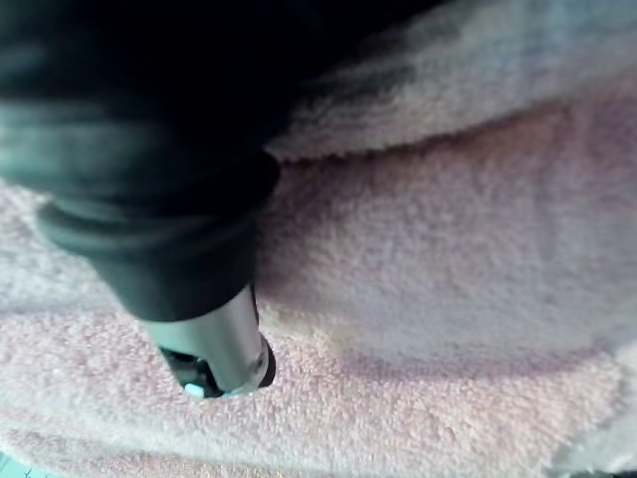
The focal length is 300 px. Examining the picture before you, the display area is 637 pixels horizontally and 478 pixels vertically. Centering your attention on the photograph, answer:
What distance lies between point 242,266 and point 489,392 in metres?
0.117

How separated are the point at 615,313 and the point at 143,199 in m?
0.181

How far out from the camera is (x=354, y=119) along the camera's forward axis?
8.8cm

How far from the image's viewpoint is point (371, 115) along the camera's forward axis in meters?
0.086

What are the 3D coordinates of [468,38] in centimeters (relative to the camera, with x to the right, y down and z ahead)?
(4.4, -6.0, 8.4)

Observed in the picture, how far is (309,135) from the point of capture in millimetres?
94

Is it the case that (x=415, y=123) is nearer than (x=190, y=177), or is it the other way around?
(x=190, y=177)

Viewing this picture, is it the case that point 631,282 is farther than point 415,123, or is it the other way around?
point 631,282

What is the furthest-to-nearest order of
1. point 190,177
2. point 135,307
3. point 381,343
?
point 381,343 > point 135,307 > point 190,177

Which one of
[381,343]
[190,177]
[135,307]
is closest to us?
[190,177]

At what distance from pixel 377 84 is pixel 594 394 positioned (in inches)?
6.02

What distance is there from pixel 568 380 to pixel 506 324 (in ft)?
0.104

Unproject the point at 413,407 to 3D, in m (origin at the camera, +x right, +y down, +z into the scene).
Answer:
(0.044, 0.067, 0.128)

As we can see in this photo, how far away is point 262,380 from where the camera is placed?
0.103m

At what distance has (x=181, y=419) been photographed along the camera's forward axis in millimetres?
131

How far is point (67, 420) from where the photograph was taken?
13.6 cm

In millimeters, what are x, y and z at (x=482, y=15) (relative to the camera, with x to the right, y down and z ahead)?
(45, -62, 79)

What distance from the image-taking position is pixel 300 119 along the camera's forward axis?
3.33 inches

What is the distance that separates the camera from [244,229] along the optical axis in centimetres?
7.6

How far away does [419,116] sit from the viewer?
92 millimetres

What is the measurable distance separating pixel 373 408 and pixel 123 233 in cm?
11.7

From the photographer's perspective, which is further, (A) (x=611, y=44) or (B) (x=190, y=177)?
(A) (x=611, y=44)

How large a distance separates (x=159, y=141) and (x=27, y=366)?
132mm
